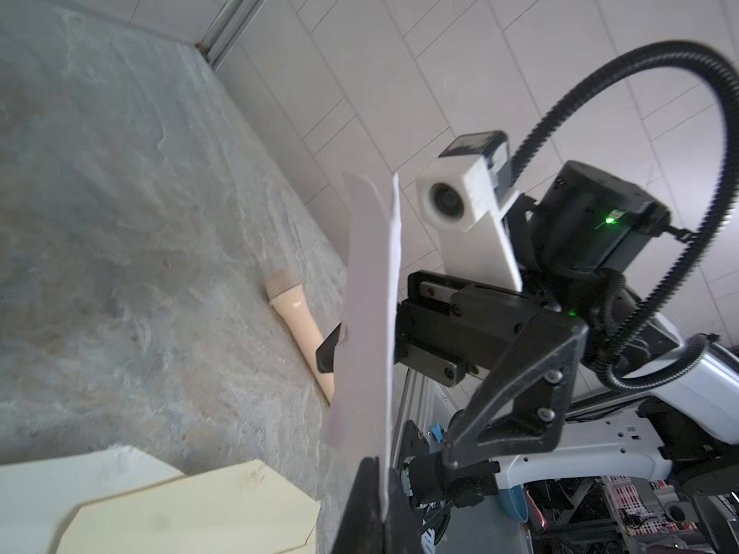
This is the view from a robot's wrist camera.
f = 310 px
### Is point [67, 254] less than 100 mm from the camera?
No.

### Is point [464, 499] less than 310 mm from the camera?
No.

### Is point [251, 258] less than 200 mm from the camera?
No.

